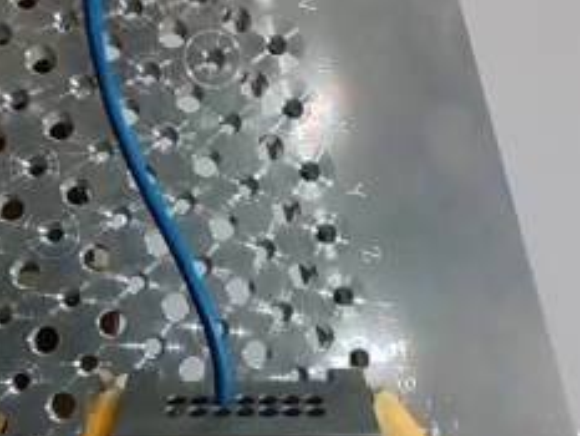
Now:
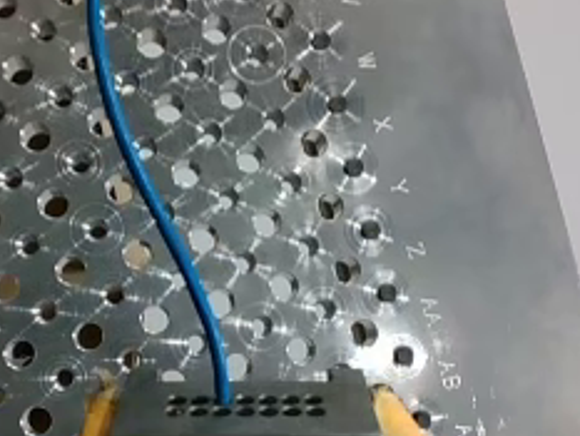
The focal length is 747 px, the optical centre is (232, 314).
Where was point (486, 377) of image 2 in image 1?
[442, 379]
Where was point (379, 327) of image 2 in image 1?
[336, 330]
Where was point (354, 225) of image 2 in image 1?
[310, 229]
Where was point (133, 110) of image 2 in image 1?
[87, 113]
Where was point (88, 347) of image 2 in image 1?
[44, 351]
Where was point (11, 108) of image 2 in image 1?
out of view
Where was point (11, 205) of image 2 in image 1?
out of view
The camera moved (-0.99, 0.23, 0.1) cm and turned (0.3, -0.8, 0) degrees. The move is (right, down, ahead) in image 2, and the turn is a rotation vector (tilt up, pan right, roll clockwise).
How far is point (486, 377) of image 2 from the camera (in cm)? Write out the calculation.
Match in image 1: (442, 379)
Lens distortion: small
Without the rotation = (442, 379) rotated by (-0.3, 0.8, 0) degrees = (453, 383)
Shift in x = 453 - 486 = -33 px
Pixels from centre = 453 - 232 = 221 px
Depth = (focal length · move right - pixels from centre · move ahead) / shift = (747 · (-0.99) - 221 · 0.1) / (-33) = (-739.53 - 22.1) / (-33) = -761.63 / (-33) = 23.1 cm
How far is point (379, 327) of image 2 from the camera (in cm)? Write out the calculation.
Match in image 1: (336, 330)
Lens distortion: small
Without the rotation = (336, 330) rotated by (-0.3, 0.8, 0) degrees = (347, 334)
Shift in x = 347 - 379 = -32 px
Pixels from centre = 347 - 232 = 115 px
Depth = (focal length · move right - pixels from centre · move ahead) / shift = (747 · (-0.99) - 115 · 0.1) / (-32) = (-739.53 - 11.5) / (-32) = -751.03 / (-32) = 23.5 cm
